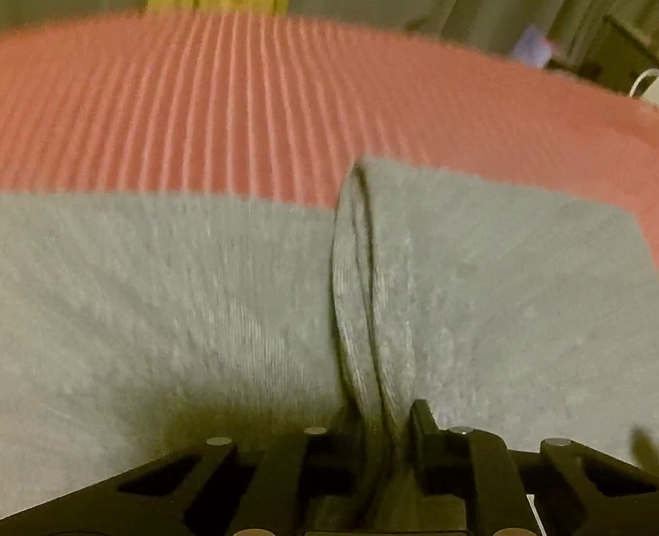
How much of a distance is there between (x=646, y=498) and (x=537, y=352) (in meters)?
0.135

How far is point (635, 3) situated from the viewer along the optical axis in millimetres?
1173

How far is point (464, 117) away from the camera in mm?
341

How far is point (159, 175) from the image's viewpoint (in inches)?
9.24

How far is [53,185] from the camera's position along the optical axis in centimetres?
21.6

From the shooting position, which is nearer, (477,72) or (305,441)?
(305,441)

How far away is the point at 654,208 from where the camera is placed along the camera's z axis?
34.2 cm

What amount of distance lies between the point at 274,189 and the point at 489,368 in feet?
0.486

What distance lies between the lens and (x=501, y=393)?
0.540ft

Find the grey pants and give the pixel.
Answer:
[115, 292]

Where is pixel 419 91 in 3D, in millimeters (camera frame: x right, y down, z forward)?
(73, -152, 351)

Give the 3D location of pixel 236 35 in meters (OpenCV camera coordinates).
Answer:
(-0.089, -0.212, 0.357)

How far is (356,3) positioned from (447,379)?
4.174 ft

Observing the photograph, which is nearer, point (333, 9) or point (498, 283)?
point (498, 283)

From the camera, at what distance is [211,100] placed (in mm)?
287

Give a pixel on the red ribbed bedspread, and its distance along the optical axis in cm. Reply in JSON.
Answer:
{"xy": [205, 90], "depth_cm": 29.4}

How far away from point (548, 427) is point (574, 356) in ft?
0.156

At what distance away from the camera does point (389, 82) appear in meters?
0.350

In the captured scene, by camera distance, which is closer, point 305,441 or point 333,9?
point 305,441
